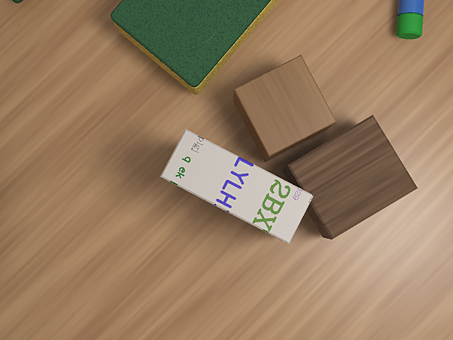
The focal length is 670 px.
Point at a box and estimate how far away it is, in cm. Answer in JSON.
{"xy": [236, 186], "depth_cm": 34.3}
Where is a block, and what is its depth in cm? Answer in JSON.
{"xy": [350, 178], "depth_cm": 38.7}
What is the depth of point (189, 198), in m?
0.43
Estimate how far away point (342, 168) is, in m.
0.39
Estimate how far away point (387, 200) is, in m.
0.39
